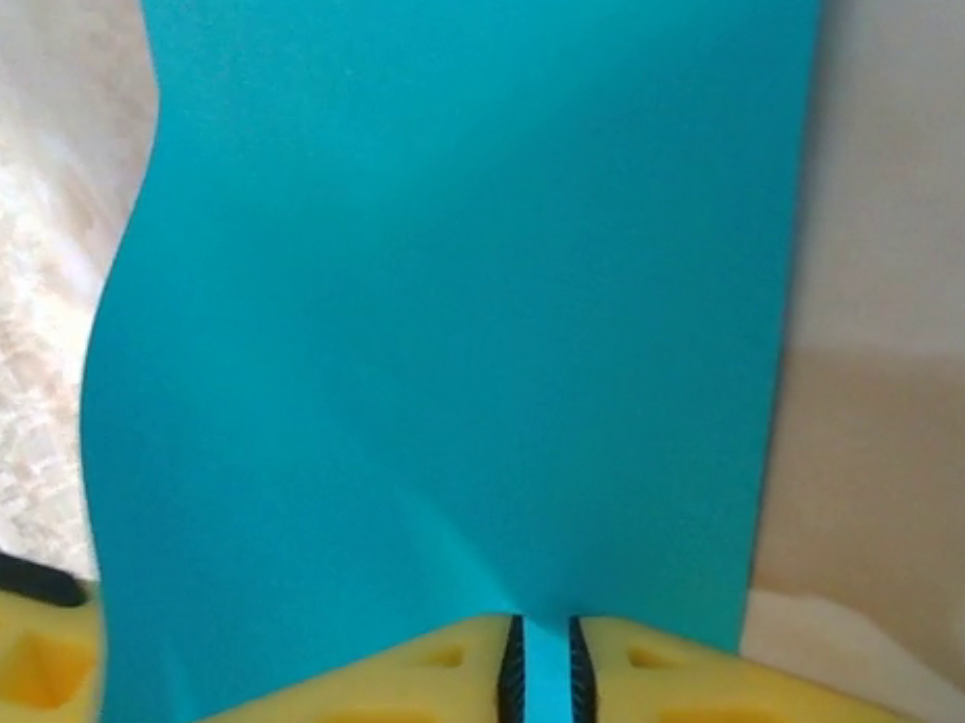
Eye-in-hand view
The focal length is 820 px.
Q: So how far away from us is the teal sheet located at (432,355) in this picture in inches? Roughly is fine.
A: 4
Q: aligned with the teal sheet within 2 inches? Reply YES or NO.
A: YES.
